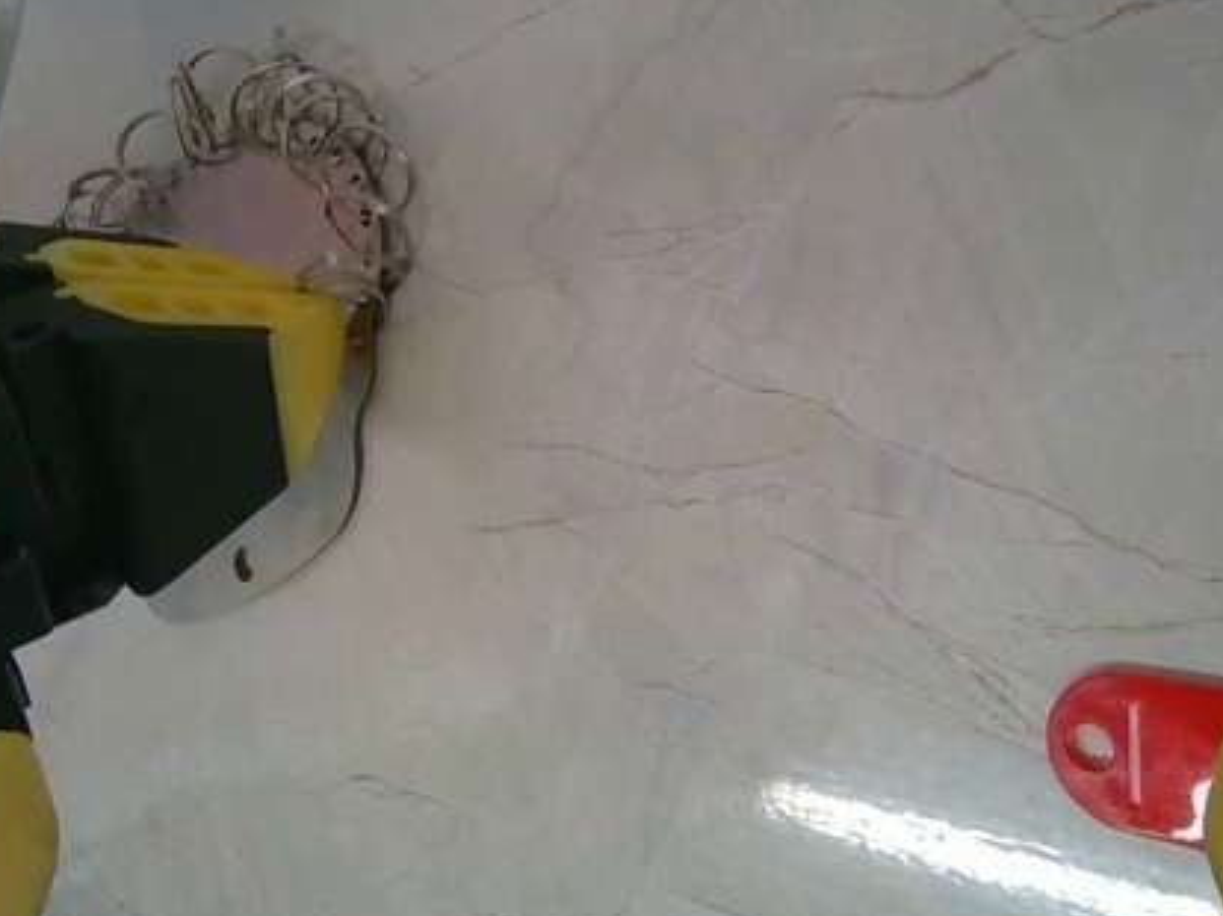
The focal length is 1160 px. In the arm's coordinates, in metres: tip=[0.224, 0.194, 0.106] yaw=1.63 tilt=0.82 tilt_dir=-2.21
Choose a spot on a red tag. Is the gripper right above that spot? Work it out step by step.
Red tag: pixel (1183, 737)
Where the gripper would land: (1053, 604)
Gap right in the image ~ 0.017 m
Gap up in the image ~ -0.016 m
Image right, in the arm's axes = (cos(yaw), sin(yaw)) = (cos(1.63), sin(1.63)) = (-0.059, 0.998)
Image up, in the arm's axes = (-sin(yaw), cos(yaw)) = (-0.998, -0.059)
Move = gap right * image right + gap up * image up = 0.017 * (-0.059, 0.998) + (-0.016) * (-0.998, -0.059) = (0.015, 0.018) m
Goal = tip + move = (0.224, 0.194) + (0.015, 0.018) = (0.239, 0.212) m
Distance to move = sqrt(0.015**2 + 0.018**2) = 0.023 m
Lined up (within 0.02 m)? 0.023 >= 0.02, so no
